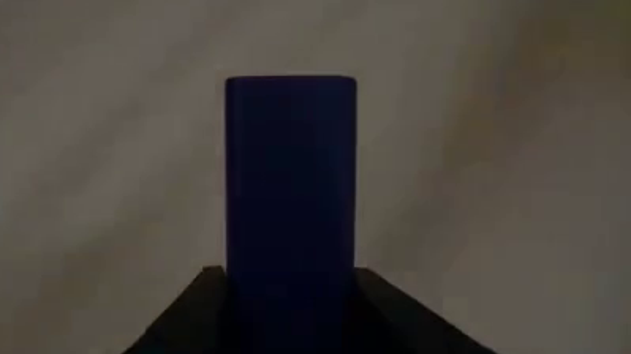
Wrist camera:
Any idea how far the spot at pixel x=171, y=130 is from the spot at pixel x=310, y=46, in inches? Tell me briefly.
About 3.1 in, straight-line.
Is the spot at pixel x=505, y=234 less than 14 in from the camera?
Yes
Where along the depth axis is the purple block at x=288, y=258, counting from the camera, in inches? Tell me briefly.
Estimated at 3.5 in.
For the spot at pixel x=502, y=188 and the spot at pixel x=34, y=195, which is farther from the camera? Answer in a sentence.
The spot at pixel x=502, y=188 is deeper.
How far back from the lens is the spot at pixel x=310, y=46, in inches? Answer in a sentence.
That's 9.8 in.
